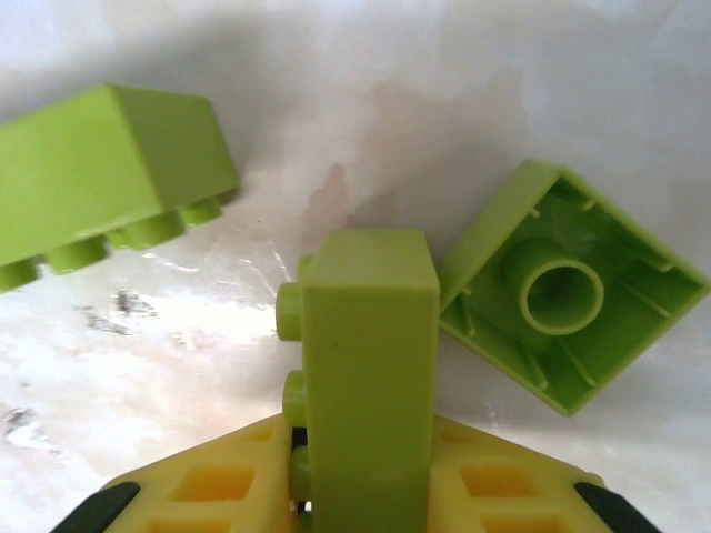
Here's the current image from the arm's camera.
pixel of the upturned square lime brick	(x=561, y=300)
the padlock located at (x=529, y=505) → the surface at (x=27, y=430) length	No padlock visible.
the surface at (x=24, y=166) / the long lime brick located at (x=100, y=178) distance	12 millimeters.
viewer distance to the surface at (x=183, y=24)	85 millimeters.
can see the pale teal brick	N.
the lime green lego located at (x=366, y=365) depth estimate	63 millimeters.
